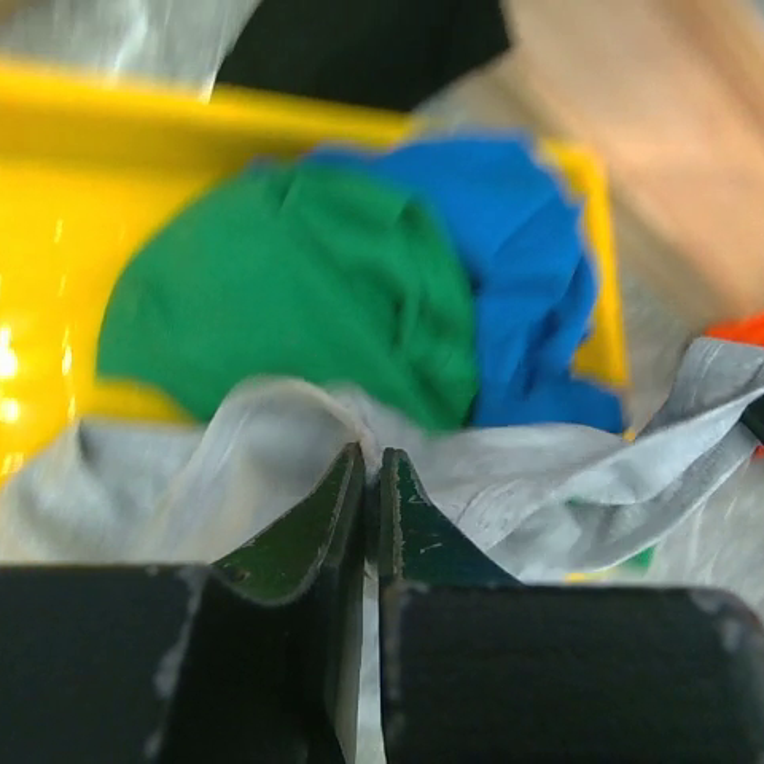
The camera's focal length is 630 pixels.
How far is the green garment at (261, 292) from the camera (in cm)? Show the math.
True span ≈ 16.2 cm
Edge pixels: (115, 286), (471, 301)
Apparent span = √((471 − 115)² + (301 − 286)²) = 356 px
Distance = focal length × true span ÷ apparent span = 630 × 16.2 ÷ 356 = 28.7 cm
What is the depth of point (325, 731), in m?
0.071
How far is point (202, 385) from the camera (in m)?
0.273
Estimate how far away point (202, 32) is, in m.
0.328
